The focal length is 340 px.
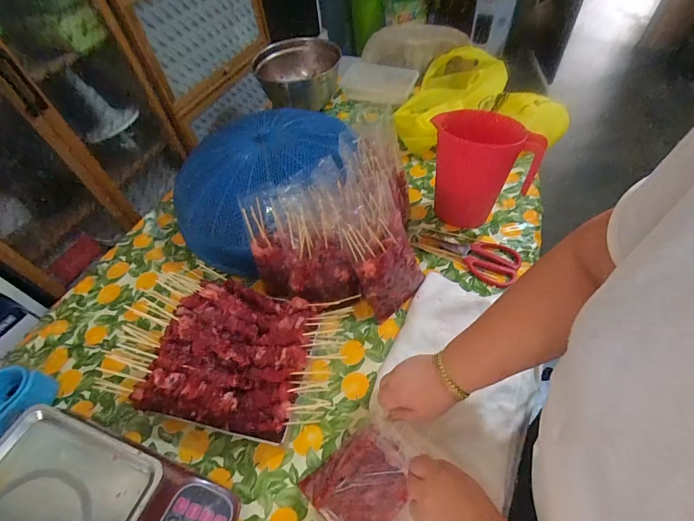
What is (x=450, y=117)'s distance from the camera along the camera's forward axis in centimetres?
65.4

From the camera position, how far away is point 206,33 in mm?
1056

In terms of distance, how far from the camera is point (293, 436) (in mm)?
549

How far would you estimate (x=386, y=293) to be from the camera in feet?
2.070

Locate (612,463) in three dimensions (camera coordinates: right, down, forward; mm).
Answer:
(144, 110, 186)

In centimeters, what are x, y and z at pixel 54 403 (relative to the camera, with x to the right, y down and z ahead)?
(-51.0, 24.9, 59.9)

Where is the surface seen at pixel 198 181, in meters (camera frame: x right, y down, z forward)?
(-0.324, -0.171, 0.748)

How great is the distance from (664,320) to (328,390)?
48.9cm

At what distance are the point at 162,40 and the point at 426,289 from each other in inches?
38.52

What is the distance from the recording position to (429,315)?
2.085 feet

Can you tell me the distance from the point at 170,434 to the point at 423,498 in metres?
0.411

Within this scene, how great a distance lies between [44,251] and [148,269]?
1.101 feet

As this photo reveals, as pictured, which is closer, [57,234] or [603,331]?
[603,331]

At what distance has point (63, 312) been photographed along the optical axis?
704 millimetres

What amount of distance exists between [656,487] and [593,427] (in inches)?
1.85

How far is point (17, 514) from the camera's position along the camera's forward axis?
1.399 ft

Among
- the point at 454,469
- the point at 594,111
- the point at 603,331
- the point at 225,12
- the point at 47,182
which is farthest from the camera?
the point at 594,111

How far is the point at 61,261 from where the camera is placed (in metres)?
0.909

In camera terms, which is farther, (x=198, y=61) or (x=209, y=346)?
(x=198, y=61)

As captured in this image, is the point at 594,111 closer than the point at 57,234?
No

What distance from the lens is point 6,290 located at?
766 mm

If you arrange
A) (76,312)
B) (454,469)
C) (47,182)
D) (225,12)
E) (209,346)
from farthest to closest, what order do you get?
(225,12)
(47,182)
(76,312)
(209,346)
(454,469)

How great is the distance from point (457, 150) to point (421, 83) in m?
0.626
